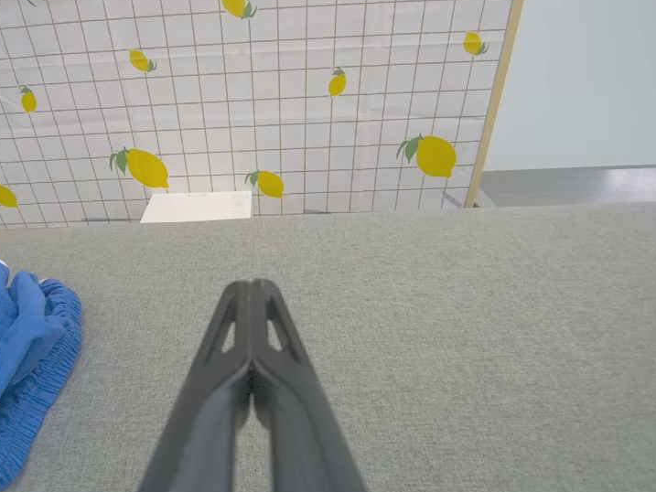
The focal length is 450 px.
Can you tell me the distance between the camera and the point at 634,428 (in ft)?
0.85

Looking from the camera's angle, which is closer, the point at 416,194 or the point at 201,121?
the point at 201,121

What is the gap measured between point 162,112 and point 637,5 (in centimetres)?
96.6

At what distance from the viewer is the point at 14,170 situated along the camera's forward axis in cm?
83.2

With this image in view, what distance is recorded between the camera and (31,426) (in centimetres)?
21.7

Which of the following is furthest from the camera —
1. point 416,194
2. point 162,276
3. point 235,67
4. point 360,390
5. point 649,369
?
point 416,194

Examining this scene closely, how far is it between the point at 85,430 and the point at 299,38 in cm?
73.9

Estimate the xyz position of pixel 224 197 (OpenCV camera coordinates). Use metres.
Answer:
(-0.218, -0.105, 0.920)

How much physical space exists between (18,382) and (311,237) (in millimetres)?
261

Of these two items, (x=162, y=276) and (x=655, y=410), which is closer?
(x=655, y=410)

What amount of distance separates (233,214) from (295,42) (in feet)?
1.07

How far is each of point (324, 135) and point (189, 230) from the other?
0.54 meters

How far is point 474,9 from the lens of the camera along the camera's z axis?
0.82 metres

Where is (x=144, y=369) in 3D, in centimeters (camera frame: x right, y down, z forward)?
(-11.6, 7.8, 26.4)

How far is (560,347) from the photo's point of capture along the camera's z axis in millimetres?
305

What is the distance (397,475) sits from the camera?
226 mm

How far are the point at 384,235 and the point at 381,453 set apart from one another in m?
0.22

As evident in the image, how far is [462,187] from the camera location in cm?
100.8

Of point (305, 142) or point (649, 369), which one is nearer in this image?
point (649, 369)

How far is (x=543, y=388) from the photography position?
277 millimetres

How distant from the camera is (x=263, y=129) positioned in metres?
0.87

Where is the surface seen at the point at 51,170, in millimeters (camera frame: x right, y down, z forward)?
(-577, -164, 847)

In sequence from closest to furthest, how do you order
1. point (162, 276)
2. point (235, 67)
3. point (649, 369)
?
point (649, 369)
point (162, 276)
point (235, 67)
